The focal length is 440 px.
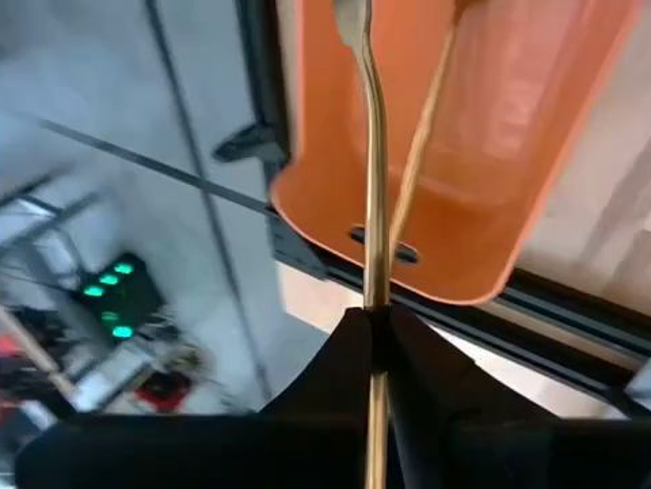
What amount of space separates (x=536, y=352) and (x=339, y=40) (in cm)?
24.6

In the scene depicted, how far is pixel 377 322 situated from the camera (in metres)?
0.096

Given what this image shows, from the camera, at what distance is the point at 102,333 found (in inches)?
119.53

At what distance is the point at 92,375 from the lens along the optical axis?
348.8cm

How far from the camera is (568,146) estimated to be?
0.156m

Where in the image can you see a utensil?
(375, 177)

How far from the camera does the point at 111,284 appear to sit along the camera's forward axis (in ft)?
9.841

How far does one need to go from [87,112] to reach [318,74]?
251.4cm

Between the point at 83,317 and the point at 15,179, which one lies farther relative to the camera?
the point at 15,179

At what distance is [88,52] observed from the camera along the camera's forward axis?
2.009 metres

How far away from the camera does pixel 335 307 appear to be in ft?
1.468

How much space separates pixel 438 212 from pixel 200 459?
27.0 cm

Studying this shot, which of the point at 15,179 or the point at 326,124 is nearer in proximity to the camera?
the point at 326,124

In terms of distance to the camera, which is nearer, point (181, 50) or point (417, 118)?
point (417, 118)

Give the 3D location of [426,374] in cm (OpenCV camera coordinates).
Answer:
(1.6, 2.1, 7.0)

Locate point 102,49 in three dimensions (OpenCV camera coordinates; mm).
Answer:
(-976, -853, 1935)

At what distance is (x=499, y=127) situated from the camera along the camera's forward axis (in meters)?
0.247

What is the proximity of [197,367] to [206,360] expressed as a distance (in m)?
0.171
